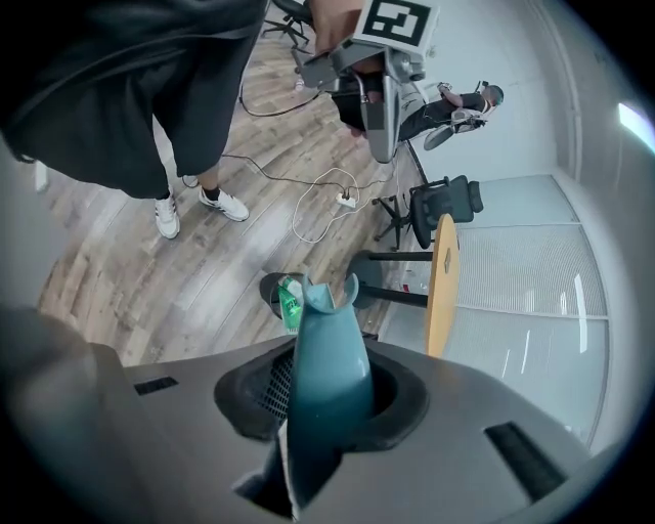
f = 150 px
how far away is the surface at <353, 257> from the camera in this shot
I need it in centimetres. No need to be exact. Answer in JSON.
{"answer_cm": 145}
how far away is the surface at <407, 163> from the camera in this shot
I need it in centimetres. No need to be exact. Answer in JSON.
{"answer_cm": 229}
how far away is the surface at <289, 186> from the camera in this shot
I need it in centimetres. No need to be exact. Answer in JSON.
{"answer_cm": 113}
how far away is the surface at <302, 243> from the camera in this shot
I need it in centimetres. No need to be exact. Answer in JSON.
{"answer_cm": 116}
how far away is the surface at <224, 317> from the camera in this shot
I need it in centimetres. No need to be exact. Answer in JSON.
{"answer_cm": 74}
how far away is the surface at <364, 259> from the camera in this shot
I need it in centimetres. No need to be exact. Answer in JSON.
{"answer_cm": 151}
